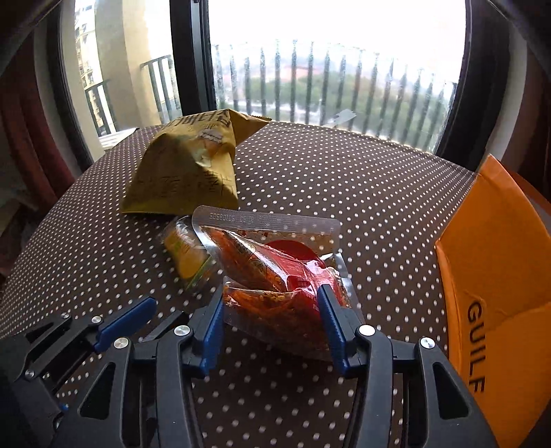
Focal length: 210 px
Tell me the distance from the camera to the spot at pixel (372, 68).
(a) 17.4 centimetres
(b) 36.6 centimetres
=> b
Looking at this photo, what's the depth of the spot at pixel (434, 279)?
(a) 31.4 centimetres
(b) 15.1 centimetres
=> b
Quick sanity check: the spot at pixel (165, 85) more than 300 centimetres out from the camera?
(a) Yes
(b) No
=> b
Depth reading at the spot at pixel (265, 301)?
(a) 20.1 centimetres
(b) 40.7 centimetres
(c) 10.0 centimetres
(d) 4.9 centimetres
=> c
Hey, which is nearer the camera, the spot at pixel (376, 402) or the spot at pixel (199, 231)?
(a) the spot at pixel (199, 231)
(b) the spot at pixel (376, 402)
=> b
Report the depth value at the spot at pixel (182, 148).
(a) 26.8 centimetres
(b) 16.8 centimetres
=> b
Next, the distance between the spot at pixel (182, 148) and the spot at pixel (372, 68).
(a) 95.4 centimetres
(b) 51.1 centimetres
=> b
